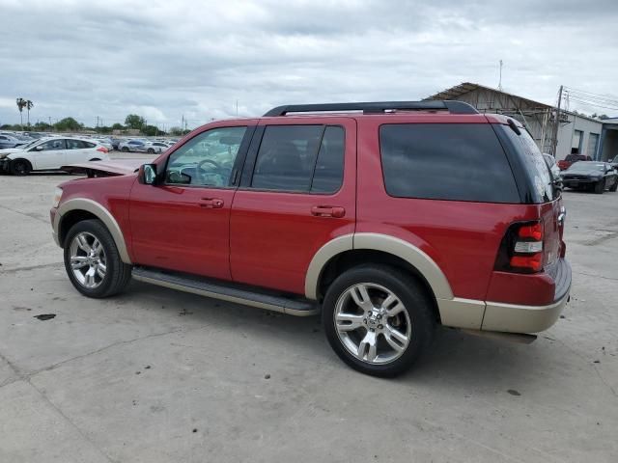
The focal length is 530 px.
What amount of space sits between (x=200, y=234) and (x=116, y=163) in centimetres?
232

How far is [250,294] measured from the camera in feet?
13.8

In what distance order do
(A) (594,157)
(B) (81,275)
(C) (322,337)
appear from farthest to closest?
(A) (594,157)
(B) (81,275)
(C) (322,337)

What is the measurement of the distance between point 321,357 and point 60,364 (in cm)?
190

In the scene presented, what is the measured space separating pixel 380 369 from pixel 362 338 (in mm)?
286

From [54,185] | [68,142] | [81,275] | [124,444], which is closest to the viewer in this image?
[124,444]

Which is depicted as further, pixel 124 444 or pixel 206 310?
pixel 206 310

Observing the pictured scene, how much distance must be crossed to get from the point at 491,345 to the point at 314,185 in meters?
2.04

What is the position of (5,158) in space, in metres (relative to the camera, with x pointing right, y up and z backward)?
(-11.23, 2.70, -19.53)

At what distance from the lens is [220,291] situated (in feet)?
14.2

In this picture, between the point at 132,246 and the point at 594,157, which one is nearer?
the point at 132,246

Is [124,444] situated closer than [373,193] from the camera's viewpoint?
Yes

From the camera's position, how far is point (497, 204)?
10.7ft

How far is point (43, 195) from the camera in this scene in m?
13.9

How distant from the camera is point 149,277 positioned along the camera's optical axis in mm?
4797

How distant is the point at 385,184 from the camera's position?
3629mm

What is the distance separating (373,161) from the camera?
146 inches

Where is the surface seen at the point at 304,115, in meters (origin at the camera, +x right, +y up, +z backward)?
(-0.03, 0.92, -4.20)

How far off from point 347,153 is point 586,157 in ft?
116

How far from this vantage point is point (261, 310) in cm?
513

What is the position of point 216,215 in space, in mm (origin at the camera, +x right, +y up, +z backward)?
(-751, 130, -4301)

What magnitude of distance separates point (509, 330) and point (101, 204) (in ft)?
12.4

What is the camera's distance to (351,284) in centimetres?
372
